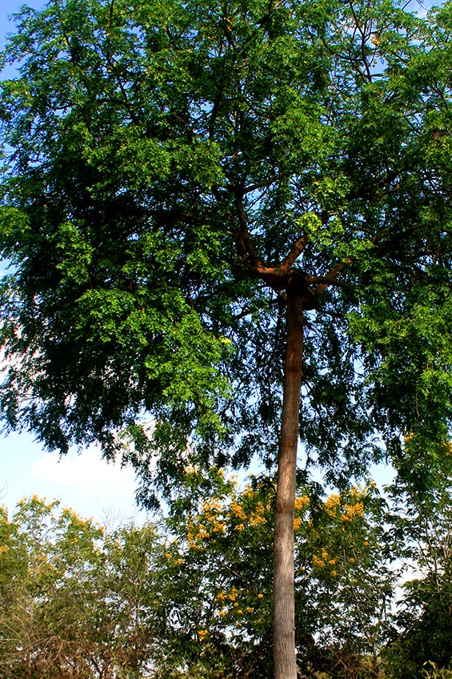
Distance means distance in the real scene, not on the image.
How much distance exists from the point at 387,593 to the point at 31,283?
41.9 ft

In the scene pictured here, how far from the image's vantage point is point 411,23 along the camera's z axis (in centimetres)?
1126

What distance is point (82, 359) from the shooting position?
11.6 meters

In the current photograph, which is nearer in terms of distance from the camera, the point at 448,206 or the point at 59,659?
the point at 448,206

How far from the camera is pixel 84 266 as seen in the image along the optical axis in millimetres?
10253

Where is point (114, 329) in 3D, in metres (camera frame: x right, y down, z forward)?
(-1.34, -0.11, 9.65)

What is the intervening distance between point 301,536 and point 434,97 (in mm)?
12714

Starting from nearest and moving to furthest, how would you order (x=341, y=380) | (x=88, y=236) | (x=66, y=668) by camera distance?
(x=88, y=236) → (x=341, y=380) → (x=66, y=668)

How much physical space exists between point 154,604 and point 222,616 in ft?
6.10

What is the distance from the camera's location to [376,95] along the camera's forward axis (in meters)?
11.1

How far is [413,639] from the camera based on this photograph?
16.8 metres

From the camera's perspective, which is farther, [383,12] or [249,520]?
[249,520]

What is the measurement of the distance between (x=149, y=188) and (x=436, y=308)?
4.28 meters

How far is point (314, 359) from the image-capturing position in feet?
45.5

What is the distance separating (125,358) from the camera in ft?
33.4

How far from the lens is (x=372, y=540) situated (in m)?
19.8

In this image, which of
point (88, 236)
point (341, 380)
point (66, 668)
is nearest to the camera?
point (88, 236)

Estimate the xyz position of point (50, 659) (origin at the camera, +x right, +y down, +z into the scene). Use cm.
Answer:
(-446, 814, 1969)

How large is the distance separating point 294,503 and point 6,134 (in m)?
6.53

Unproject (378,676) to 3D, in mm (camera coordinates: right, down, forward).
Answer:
(3787, 8410, 18775)

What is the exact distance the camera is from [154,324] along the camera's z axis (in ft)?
32.6

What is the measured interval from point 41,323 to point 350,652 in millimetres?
12417
